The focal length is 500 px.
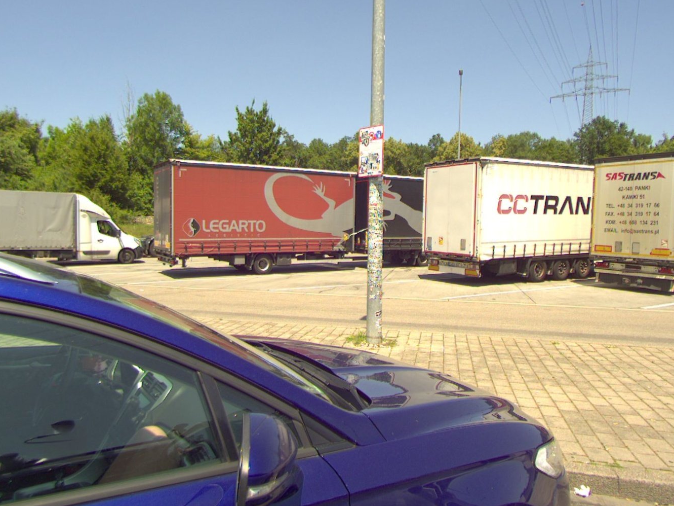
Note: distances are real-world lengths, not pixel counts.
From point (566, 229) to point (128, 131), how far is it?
1354 inches

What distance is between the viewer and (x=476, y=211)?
53.2 feet

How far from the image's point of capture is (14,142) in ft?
126

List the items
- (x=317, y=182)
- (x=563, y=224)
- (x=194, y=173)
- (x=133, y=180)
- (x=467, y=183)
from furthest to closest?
(x=133, y=180)
(x=317, y=182)
(x=563, y=224)
(x=194, y=173)
(x=467, y=183)

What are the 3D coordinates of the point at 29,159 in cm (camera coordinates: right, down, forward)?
(-2673, -780, 4183)

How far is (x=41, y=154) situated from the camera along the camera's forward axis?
4165cm

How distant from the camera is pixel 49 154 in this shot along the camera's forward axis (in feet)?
138

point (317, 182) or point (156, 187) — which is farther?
point (317, 182)

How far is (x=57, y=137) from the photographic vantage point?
139 feet

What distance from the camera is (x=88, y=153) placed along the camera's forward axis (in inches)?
1405

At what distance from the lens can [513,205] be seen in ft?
56.0

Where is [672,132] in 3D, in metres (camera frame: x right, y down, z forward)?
(25.74, -8.90, 39.78)

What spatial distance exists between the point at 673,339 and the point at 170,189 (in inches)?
573

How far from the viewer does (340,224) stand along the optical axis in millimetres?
20864

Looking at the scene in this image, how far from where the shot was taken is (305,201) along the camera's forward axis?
19896 millimetres

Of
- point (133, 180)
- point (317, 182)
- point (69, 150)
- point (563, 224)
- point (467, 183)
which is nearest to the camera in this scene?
point (467, 183)

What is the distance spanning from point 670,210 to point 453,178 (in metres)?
6.04

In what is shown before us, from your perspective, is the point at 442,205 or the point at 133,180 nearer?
the point at 442,205

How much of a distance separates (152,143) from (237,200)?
25652mm

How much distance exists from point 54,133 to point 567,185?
41.4 meters

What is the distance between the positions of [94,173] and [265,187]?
22.6 m

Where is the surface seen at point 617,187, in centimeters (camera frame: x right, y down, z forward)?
(872, -198, 1605)

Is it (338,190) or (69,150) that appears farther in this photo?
(69,150)
